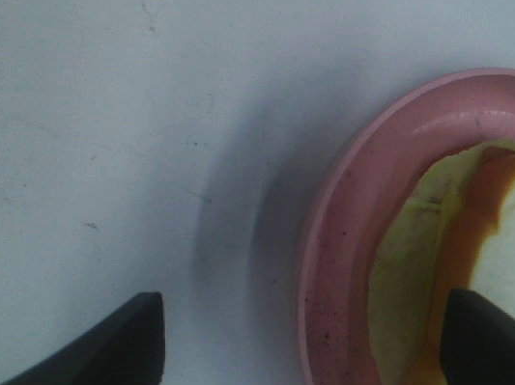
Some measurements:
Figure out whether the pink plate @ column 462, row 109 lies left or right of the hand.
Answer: right
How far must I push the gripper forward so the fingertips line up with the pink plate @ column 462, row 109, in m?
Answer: 0.122
